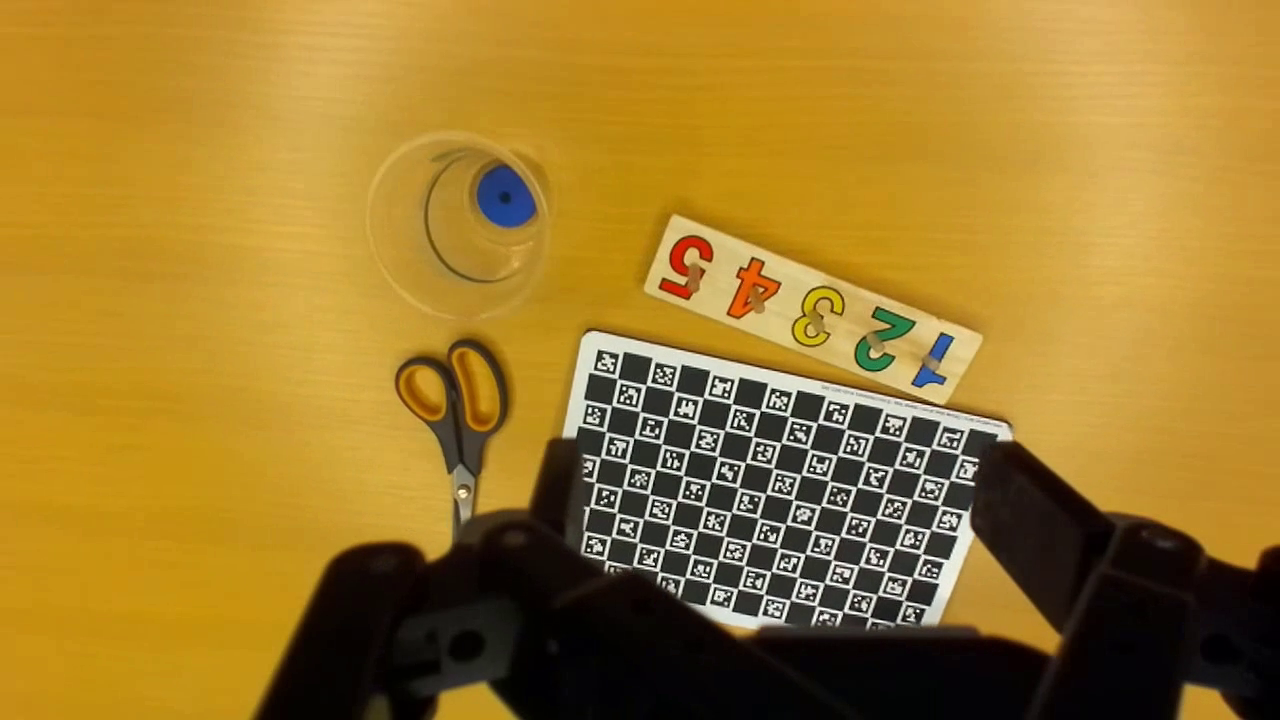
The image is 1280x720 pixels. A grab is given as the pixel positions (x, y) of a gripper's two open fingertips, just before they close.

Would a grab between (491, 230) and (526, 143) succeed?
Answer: Yes

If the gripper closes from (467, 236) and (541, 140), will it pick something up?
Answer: Yes

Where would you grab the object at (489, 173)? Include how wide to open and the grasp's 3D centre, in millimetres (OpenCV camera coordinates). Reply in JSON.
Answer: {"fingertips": [[492, 234], [529, 142]], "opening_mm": 63, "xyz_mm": [-83, -111, 464]}

